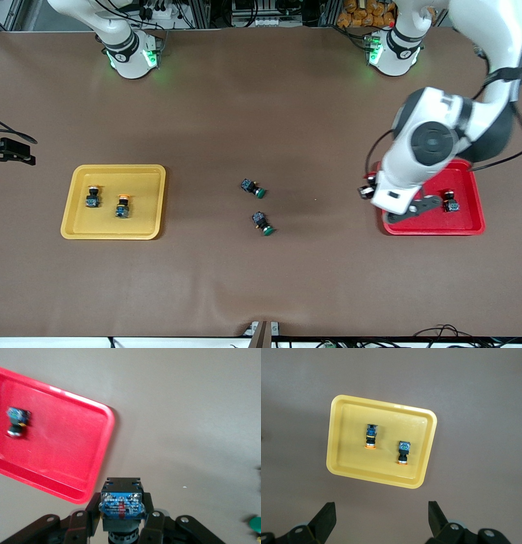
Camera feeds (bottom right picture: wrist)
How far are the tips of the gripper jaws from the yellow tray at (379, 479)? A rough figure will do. 38cm.
